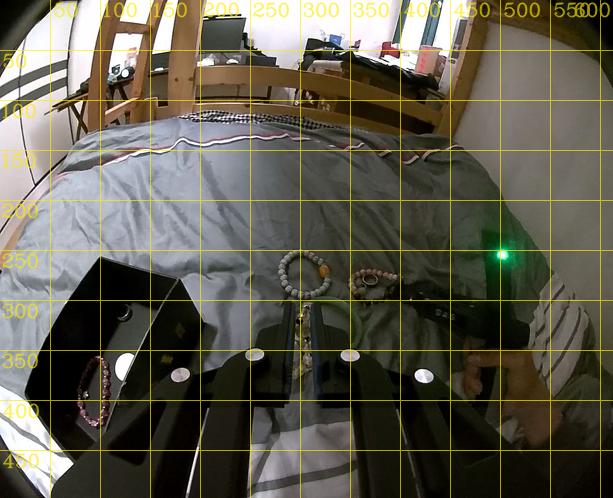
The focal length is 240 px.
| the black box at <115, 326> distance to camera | 0.19 metres |
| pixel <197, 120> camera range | 0.64 metres |
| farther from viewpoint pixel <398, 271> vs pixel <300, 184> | Pixel <300, 184> |
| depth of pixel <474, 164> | 0.48 metres |
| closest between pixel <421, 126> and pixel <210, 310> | Pixel <210, 310> |
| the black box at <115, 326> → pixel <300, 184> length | 0.34 metres |
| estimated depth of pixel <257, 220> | 0.31 metres |
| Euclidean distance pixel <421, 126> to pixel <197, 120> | 0.92 metres |
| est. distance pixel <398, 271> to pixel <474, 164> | 0.46 metres |
